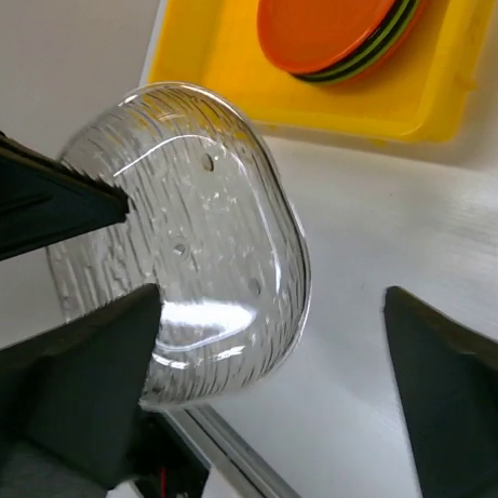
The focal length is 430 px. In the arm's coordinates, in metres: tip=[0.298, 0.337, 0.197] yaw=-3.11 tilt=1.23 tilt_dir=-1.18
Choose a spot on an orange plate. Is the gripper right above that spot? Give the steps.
Orange plate: pixel (312, 25)
Where the gripper would land: (476, 311)
Offset right in the picture ≈ -0.086 m
Offset up in the picture ≈ 0.228 m
Picture right, in the arm's axes = (cos(yaw), sin(yaw)) = (cos(-3.11), sin(-3.11)) = (-1.000, -0.032)
Picture up, in the arm's axes = (-sin(yaw), cos(yaw)) = (0.032, -1.000)
Move = offset right * picture right + offset up * picture up = -0.086 * (-1.000, -0.032) + 0.228 * (0.032, -1.000) = (0.093, -0.225) m
Goal = tip + move = (0.298, 0.337) + (0.093, -0.225) = (0.391, 0.112) m
Distance to move = sqrt(0.093^2 + (-0.225)^2) = 0.243 m
Lined up (within 0.02 m)? 0.243 >= 0.02, so no
